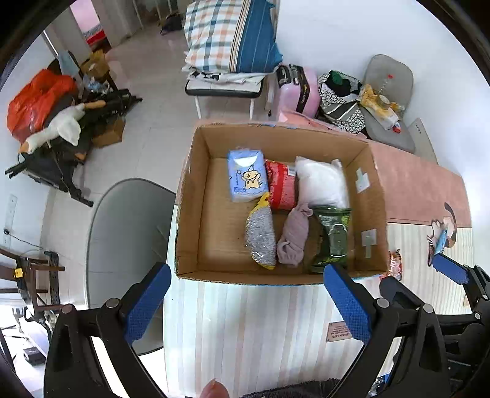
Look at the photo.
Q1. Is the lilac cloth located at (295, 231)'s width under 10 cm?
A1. Yes

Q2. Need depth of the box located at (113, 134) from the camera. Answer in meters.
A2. 1.169 m

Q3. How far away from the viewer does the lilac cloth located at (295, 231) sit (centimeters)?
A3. 31.2 cm

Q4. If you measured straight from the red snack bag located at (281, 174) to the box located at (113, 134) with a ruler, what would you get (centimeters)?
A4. 151.6 cm

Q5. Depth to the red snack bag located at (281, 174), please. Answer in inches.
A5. 13.6 in

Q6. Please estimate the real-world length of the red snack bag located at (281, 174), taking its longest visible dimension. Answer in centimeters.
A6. 9.0 cm

